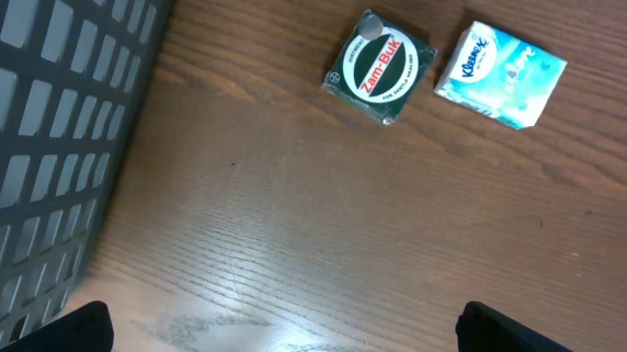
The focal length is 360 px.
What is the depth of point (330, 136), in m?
0.30
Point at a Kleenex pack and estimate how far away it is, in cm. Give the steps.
Location: (501, 76)
Opposite edges: (454, 55), (547, 98)
Size in pixels = √((547 - 454)² + (98 - 55)²) = 102 px
True size ≈ 7.5 cm
Depth = focal length × true size / size in pixels = 360 × 7.5 / 102 = 26.5 cm
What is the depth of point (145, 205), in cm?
31.2
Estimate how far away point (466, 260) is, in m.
0.30
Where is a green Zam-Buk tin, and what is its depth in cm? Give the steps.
Location: (377, 72)
Opposite edges: (356, 105), (402, 30)
Size in pixels = √((402 - 356)² + (105 - 30)²) = 88 px
True size ≈ 6.3 cm
Depth = focal length × true size / size in pixels = 360 × 6.3 / 88 = 25.8 cm
